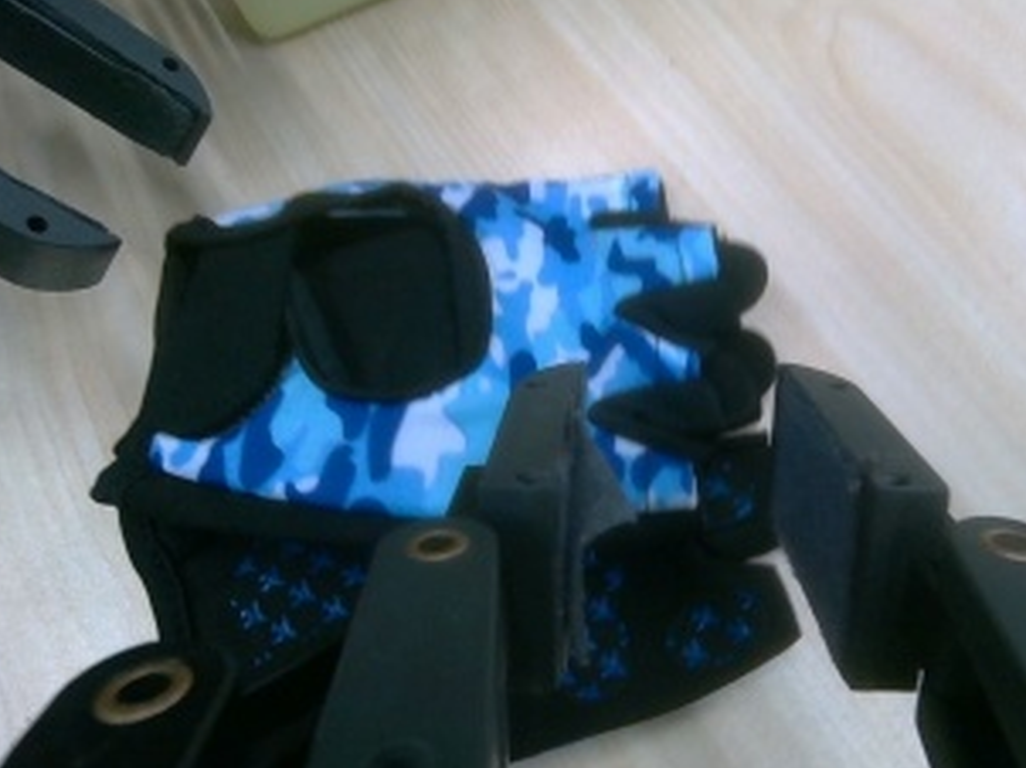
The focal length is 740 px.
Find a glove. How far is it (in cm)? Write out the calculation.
Pixel: (368, 304)
Endpoints: (115, 502), (733, 245)
Size in the image = √((733 - 115)² + (502 - 245)²) = 669 px
Real size ≈ 12.3 cm
Distance from the camera = focal length · real size / size in the image = 740 · 12.3 / 669 = 13.6 cm
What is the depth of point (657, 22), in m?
0.201
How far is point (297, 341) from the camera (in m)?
0.136
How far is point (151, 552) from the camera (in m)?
0.120
